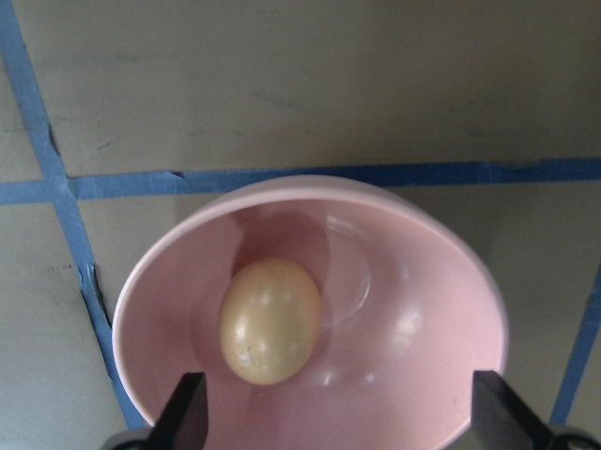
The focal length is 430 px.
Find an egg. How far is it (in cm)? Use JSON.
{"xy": [269, 309], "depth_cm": 16.9}
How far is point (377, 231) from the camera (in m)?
0.173
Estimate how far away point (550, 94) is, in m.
0.161
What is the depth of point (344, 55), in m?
0.155
